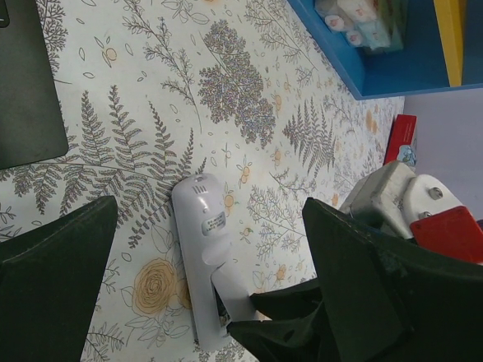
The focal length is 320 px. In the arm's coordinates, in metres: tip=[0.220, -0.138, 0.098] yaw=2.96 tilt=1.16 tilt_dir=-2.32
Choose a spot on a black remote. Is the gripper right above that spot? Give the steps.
Black remote: at (2, 63)
Going straight down, the gripper lands at: (109, 196)
Error right in the image ≈ -0.064 m
Error up in the image ≈ 0.065 m
Image right, in the arm's axes = (cos(yaw), sin(yaw)) = (cos(2.96), sin(2.96)) = (-0.984, 0.181)
Image up, in the arm's axes = (-sin(yaw), cos(yaw)) = (-0.181, -0.984)
Move = error right * image right + error up * image up = -0.064 * (-0.984, 0.181) + 0.065 * (-0.181, -0.984) = (0.051, -0.076) m
New position = tip + move = (0.220, -0.138) + (0.051, -0.076) = (0.271, -0.214) m
Distance to move = sqrt(0.051^2 + (-0.076)^2) = 0.092 m
Lined up (within 0.02 m)? 0.092 >= 0.02, so no
